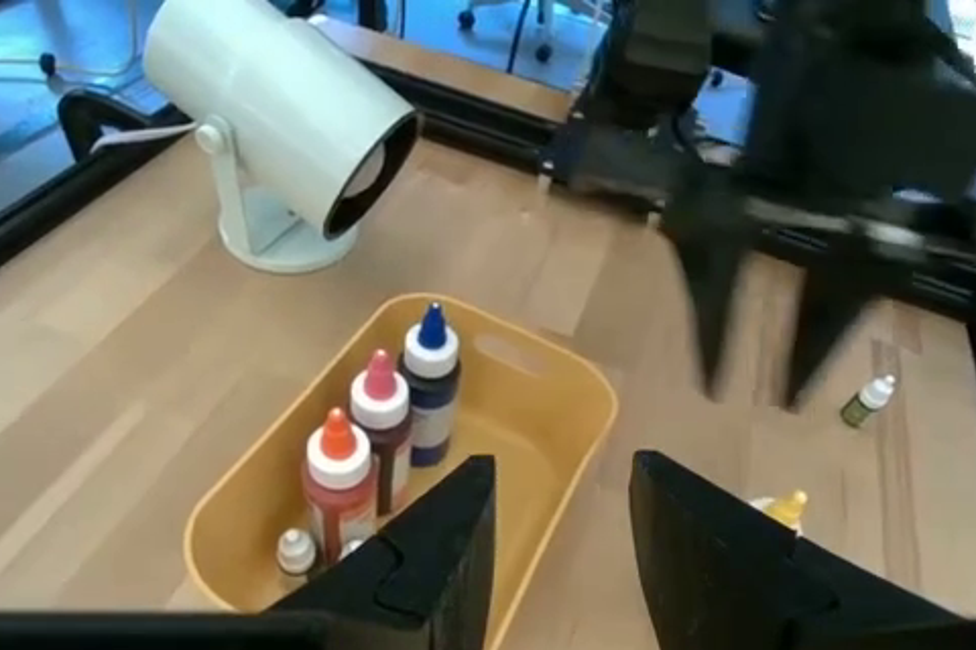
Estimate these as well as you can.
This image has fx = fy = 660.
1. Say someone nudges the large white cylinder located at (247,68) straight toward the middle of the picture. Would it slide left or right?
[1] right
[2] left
1
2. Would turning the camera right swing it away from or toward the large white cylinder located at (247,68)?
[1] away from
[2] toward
1
